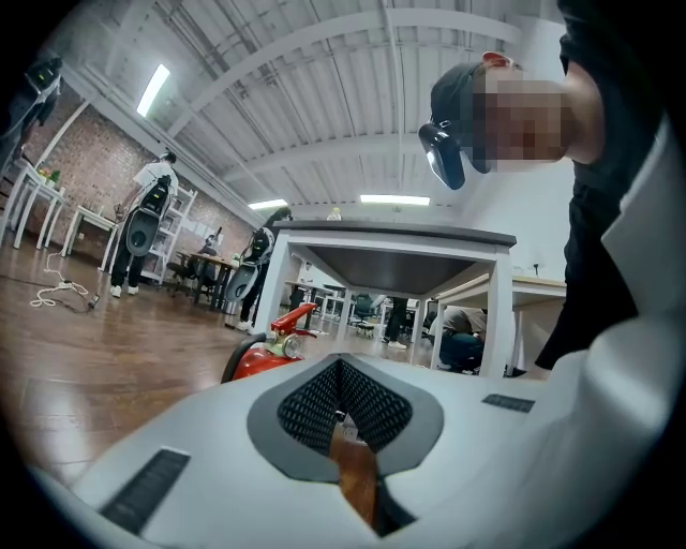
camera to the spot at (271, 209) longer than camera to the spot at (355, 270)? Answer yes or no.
Yes
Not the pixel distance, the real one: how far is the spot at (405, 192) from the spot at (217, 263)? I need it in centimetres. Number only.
386
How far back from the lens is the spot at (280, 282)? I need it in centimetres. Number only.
55
